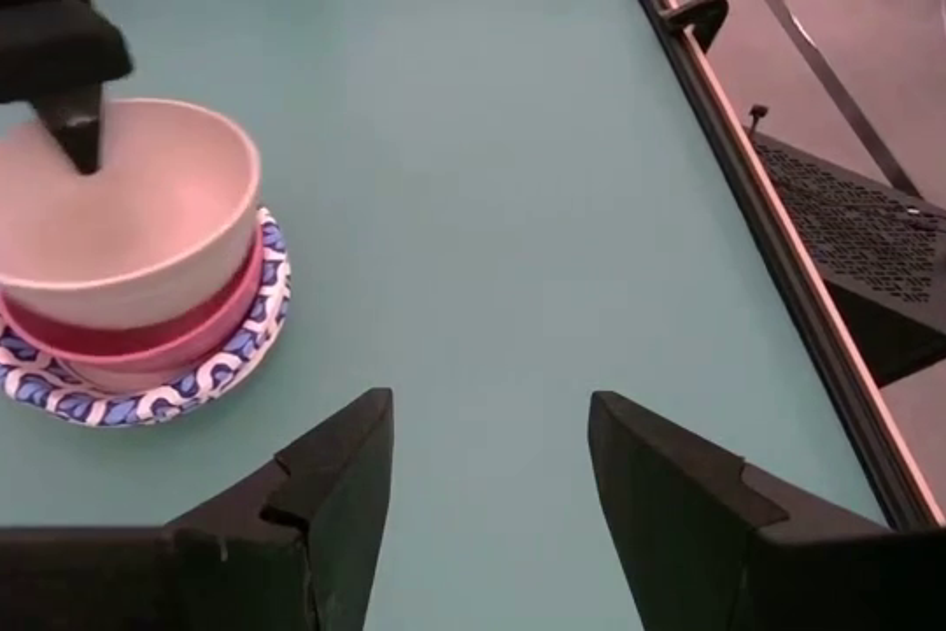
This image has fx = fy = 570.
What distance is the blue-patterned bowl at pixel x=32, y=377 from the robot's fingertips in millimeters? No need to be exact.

328

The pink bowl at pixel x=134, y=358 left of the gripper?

yep

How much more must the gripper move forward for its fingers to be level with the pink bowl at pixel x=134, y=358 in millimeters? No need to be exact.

176

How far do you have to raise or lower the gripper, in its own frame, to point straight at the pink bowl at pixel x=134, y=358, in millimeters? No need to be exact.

down by 67

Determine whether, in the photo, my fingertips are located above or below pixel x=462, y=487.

above

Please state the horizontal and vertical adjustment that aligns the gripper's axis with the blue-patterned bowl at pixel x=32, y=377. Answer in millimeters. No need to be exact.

left by 247, then down by 89

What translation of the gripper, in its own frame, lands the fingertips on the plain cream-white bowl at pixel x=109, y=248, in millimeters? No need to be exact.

left by 209, then down by 22, then forward by 236

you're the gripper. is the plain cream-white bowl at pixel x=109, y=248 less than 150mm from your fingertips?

nope

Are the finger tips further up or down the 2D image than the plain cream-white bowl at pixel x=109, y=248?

down

